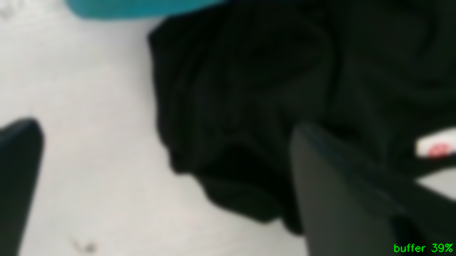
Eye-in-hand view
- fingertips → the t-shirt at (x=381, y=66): 21.8 cm
